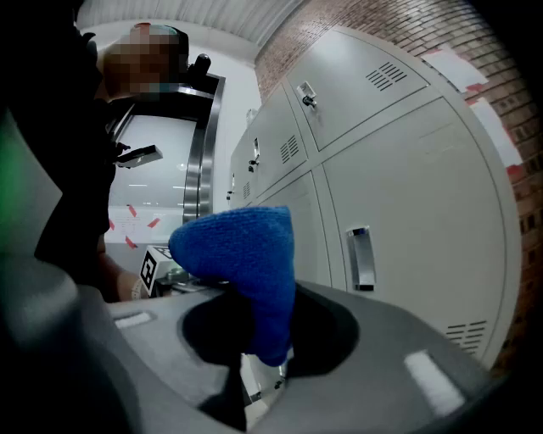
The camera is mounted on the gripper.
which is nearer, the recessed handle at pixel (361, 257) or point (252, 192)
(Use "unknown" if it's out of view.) the recessed handle at pixel (361, 257)
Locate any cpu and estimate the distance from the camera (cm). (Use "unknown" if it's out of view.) unknown
